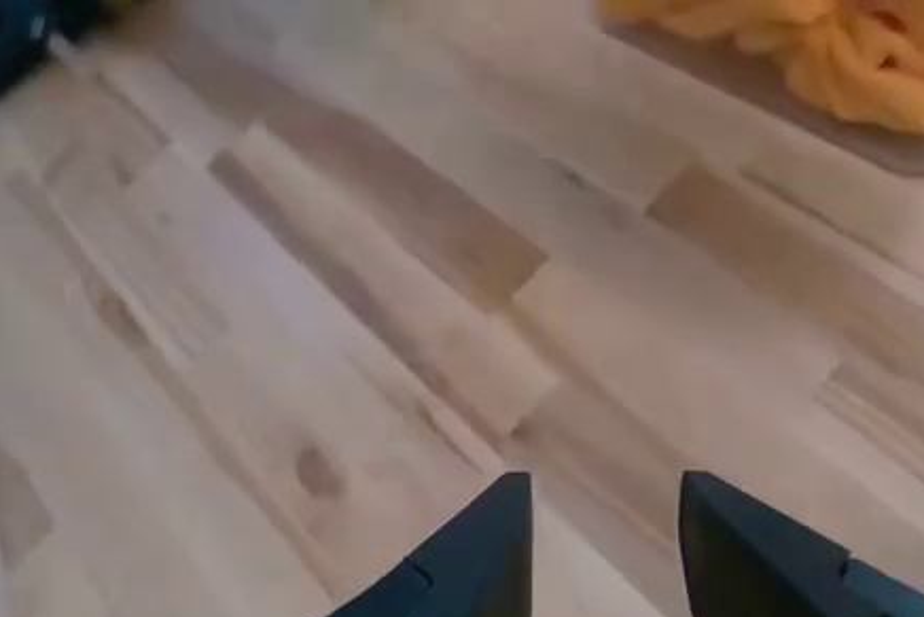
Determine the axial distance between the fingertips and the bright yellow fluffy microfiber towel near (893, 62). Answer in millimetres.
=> About 216 millimetres.
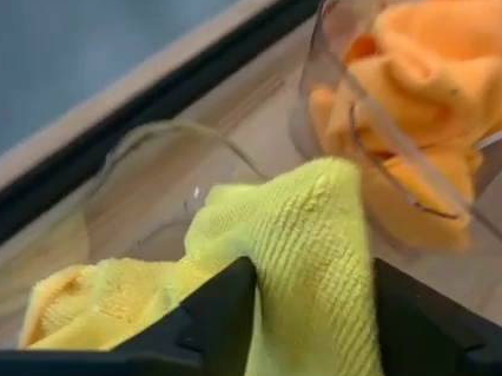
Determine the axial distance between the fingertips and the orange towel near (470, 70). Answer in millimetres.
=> About 126 millimetres.
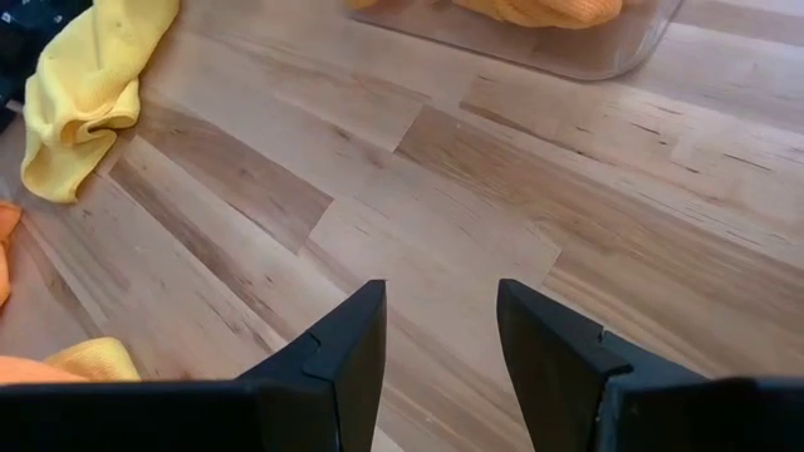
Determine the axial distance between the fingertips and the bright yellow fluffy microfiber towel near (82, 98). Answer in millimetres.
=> About 287 millimetres.
